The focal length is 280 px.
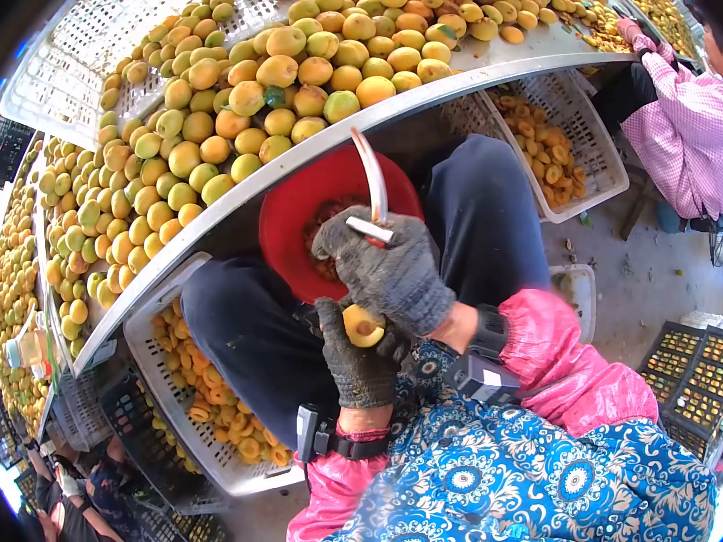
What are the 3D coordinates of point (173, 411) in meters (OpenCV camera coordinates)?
(-0.489, 0.344, 0.523)

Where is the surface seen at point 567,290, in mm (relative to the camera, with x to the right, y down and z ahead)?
(650, 52, 704)

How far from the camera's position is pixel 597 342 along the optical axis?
0.671 meters

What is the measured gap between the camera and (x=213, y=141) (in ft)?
1.017

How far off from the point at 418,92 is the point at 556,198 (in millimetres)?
537

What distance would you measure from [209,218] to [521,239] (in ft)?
1.188

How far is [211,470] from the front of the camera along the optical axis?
1.664ft

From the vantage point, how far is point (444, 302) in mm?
221

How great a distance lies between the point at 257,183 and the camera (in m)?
0.294

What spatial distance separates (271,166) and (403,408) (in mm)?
329

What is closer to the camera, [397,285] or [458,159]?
[397,285]

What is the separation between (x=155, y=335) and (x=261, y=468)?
0.453m

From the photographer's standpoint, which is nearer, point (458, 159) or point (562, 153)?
point (458, 159)

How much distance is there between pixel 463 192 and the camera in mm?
280

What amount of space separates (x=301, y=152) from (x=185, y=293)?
0.685 ft

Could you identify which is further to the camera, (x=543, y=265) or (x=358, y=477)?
(x=543, y=265)

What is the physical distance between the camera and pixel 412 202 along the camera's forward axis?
18.25 inches

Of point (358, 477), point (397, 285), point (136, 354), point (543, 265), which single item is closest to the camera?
point (397, 285)

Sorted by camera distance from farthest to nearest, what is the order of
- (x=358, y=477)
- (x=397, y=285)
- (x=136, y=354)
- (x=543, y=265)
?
(x=136, y=354) → (x=543, y=265) → (x=358, y=477) → (x=397, y=285)

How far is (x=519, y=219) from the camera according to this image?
261 millimetres

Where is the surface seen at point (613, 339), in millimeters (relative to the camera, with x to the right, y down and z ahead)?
(895, 229, 661)

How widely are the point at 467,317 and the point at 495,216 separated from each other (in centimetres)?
11.6

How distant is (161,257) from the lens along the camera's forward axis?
29.8cm
